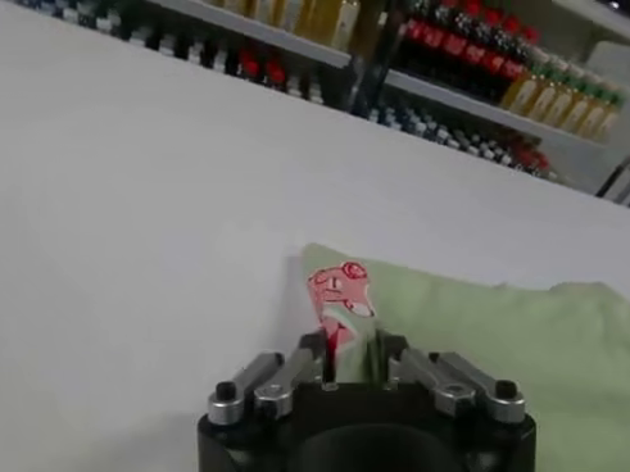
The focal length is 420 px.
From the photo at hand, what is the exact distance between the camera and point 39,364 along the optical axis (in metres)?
0.177

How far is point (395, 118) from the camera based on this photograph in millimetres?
1453

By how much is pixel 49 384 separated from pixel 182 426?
0.185 ft

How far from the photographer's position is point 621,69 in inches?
57.30

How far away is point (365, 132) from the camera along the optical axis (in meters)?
0.515

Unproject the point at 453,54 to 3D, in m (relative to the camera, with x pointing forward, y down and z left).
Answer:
(1.227, -0.528, -0.405)

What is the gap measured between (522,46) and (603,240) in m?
0.950

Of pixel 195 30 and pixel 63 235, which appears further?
pixel 195 30

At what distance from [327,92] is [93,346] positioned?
1.227m

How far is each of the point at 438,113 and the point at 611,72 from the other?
0.634 m

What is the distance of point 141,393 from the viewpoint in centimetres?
18.2

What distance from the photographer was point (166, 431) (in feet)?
0.570

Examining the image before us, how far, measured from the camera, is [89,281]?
0.714ft

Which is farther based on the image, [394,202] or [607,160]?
[607,160]

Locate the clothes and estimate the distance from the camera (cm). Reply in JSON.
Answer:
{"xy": [531, 346], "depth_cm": 28.7}

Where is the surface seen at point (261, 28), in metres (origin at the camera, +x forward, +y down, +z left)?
(1.092, -0.529, 0.137)

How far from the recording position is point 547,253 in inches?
17.08

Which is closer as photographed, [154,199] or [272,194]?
[154,199]
